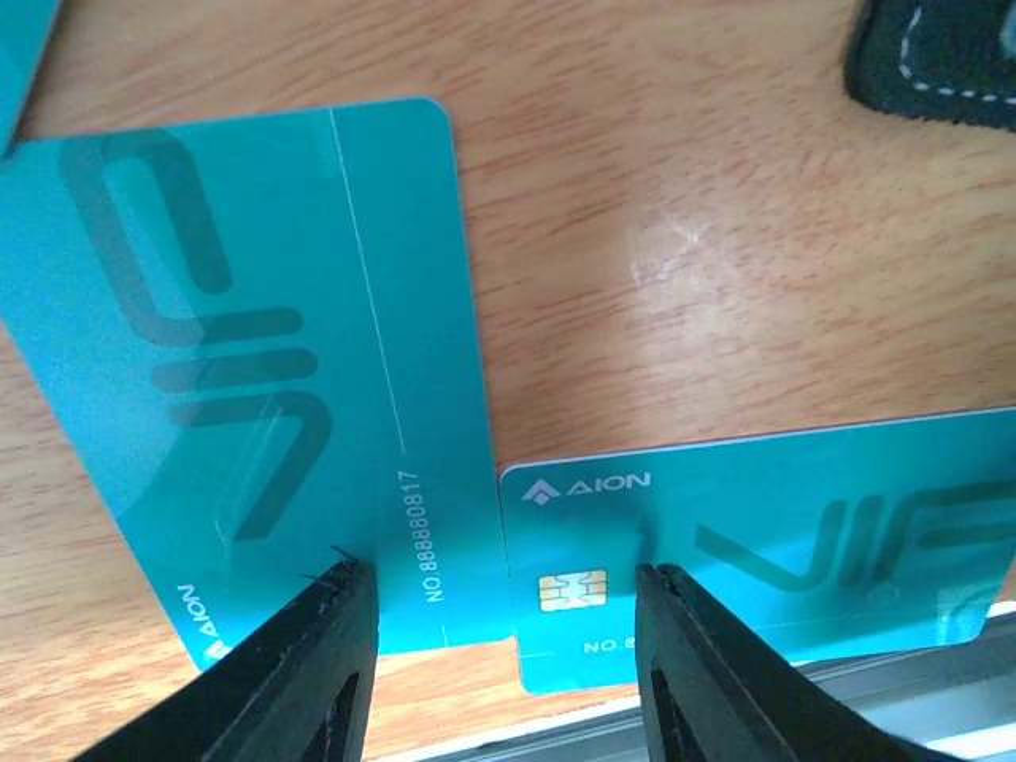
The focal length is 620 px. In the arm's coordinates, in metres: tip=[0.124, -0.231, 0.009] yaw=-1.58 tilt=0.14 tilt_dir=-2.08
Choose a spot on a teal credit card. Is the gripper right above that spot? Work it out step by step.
Teal credit card: pixel (238, 297)
Where the gripper would land: (505, 581)
Error right in the image ≈ -0.030 m
Error up in the image ≈ 0.050 m
Image right, in the arm's axes = (cos(yaw), sin(yaw)) = (cos(-1.58), sin(-1.58)) = (-0.009, -1.000)
Image up, in the arm's axes = (-sin(yaw), cos(yaw)) = (1.000, -0.009)
Move = error right × image right + error up × image up = -0.030 × (-0.009, -1.000) + 0.050 × (1.000, -0.009) = (0.050, 0.030) m
Target = tip + move = (0.124, -0.231) + (0.050, 0.030) = (0.174, -0.201) m
Distance to move = √(0.050² + 0.030²) = 0.058 m
Lined up (within 0.02 m)? 0.058 ≥ 0.02, so no
